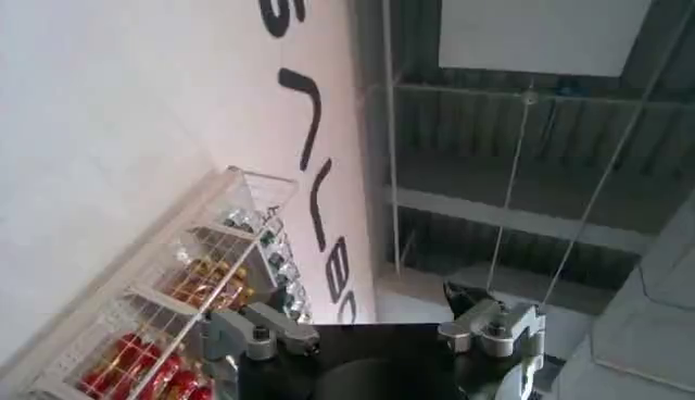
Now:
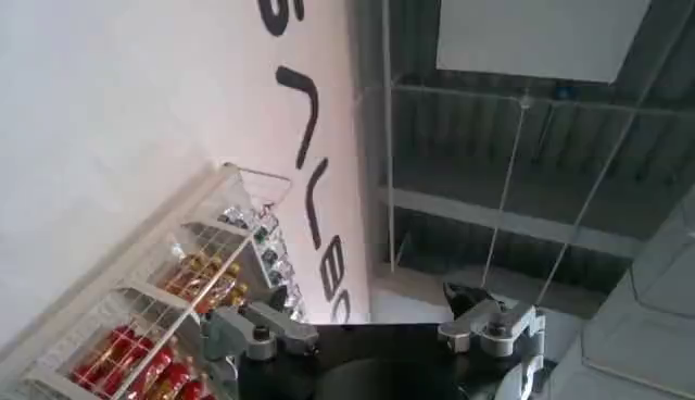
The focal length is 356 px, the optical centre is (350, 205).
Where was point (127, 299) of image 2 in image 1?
[134, 306]
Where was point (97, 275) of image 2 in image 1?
[103, 283]
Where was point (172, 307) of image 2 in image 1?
[179, 313]
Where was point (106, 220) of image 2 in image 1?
[111, 227]
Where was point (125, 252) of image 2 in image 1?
[130, 259]
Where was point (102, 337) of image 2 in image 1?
[109, 346]
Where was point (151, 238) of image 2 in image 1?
[156, 244]
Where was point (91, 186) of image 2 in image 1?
[95, 193]
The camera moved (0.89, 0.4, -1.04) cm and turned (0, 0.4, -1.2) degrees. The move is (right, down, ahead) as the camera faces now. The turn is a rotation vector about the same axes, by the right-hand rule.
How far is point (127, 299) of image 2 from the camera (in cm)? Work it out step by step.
In image 1: (134, 306)
Lens distortion: small
Without the rotation = (134, 306) rotated by (0, -0.4, 1.2) degrees = (129, 302)
Disparity in y = 302 - 299 = 3 px, too small to triangulate
Estimated depth ≈ 72.3 cm
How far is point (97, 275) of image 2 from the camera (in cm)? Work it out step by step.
In image 1: (103, 283)
Lens distortion: small
Without the rotation = (103, 283) rotated by (0, -0.4, 1.2) degrees = (98, 278)
Disparity in y = 278 - 275 = 3 px, too small to triangulate
Estimated depth ≈ 70.9 cm
